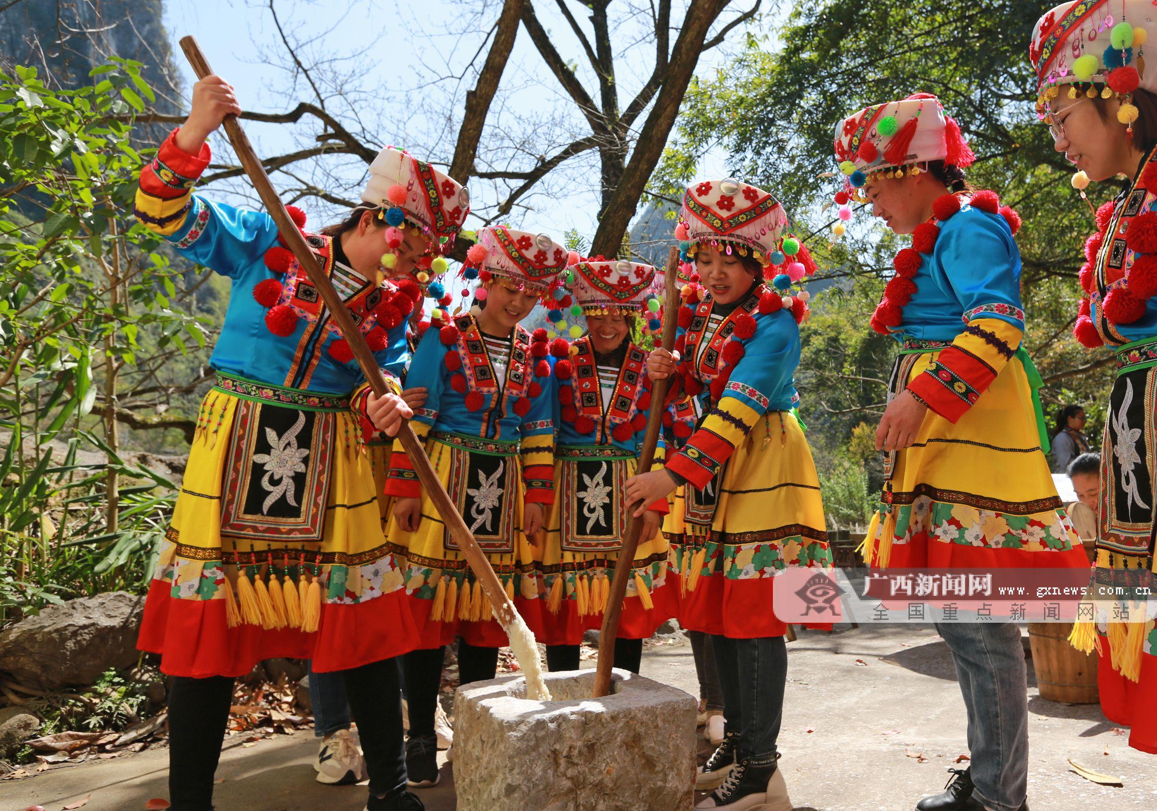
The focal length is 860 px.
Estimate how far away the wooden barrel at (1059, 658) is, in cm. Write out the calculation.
Edges: (1063, 623), (1063, 702)
True span ≈ 34.1 cm
Apparent span = 702 − 623 = 79 px
Depth = focal length × true span / apparent span = 860 × 34.1 / 79 = 371.2 cm
